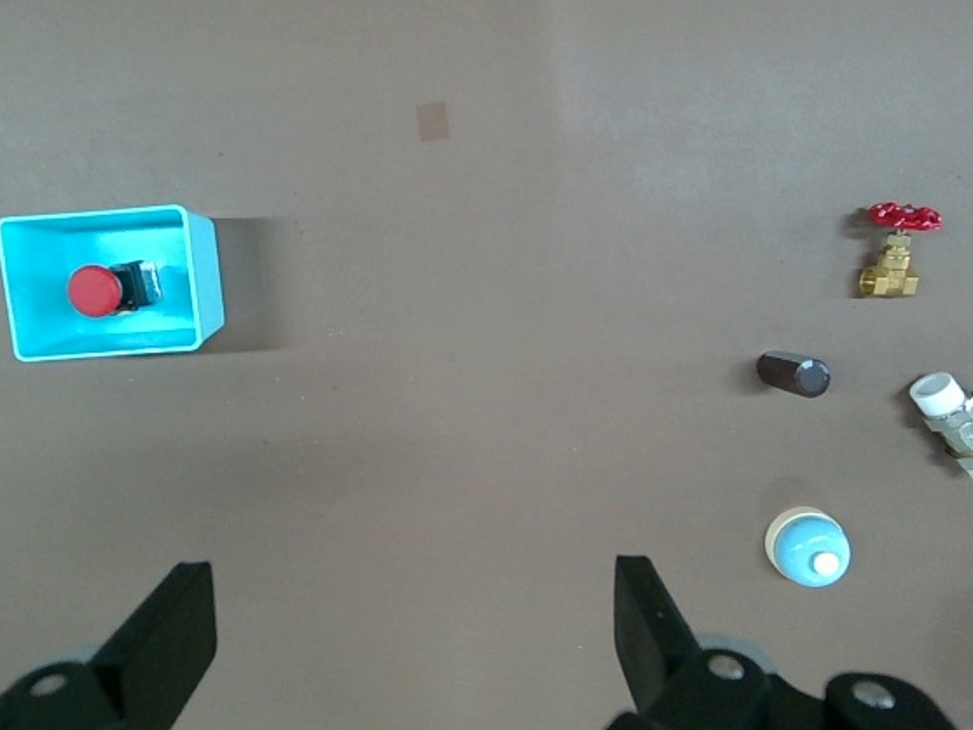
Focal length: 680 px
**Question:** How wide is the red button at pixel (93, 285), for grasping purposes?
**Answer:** 3.8 centimetres.

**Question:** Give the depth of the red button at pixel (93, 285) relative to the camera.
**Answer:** 48.8 centimetres.

